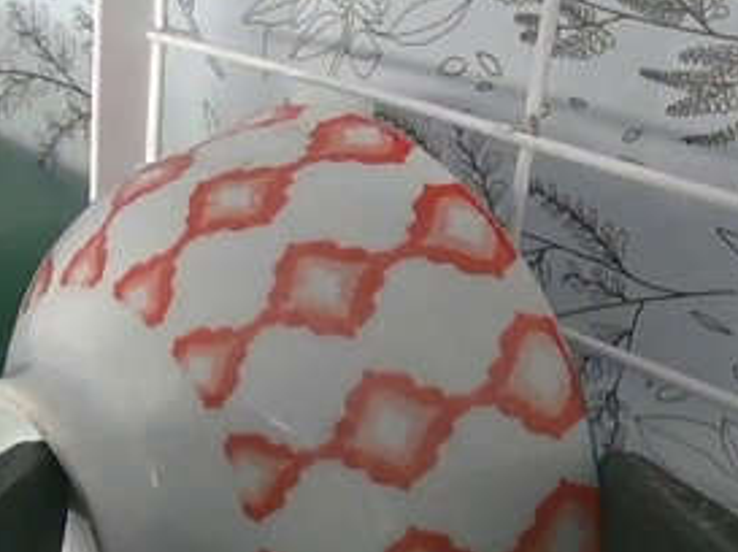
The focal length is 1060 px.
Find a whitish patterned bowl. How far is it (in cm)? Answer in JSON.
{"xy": [293, 369], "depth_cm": 12.6}
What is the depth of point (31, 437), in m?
0.144
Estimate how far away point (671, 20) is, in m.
0.183
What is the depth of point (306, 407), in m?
0.126
